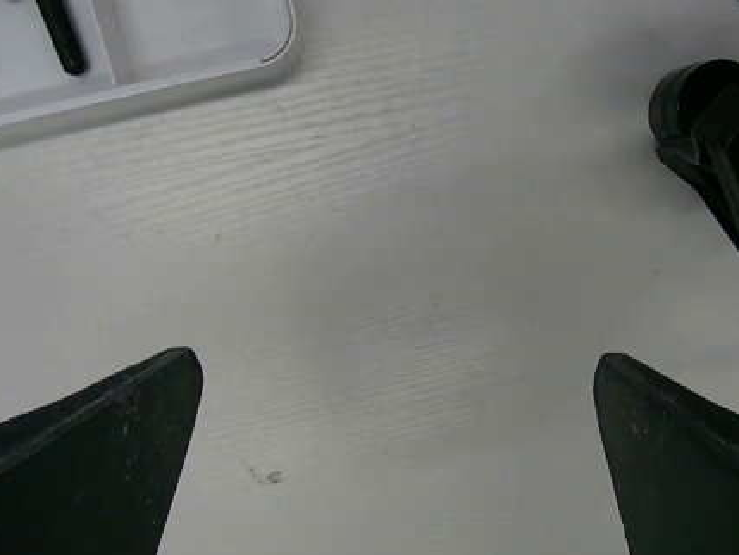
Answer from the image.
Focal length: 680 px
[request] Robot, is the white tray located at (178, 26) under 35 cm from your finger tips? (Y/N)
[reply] Y.
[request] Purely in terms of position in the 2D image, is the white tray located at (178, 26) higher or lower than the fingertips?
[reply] Higher.
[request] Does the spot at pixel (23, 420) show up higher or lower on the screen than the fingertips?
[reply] Lower.
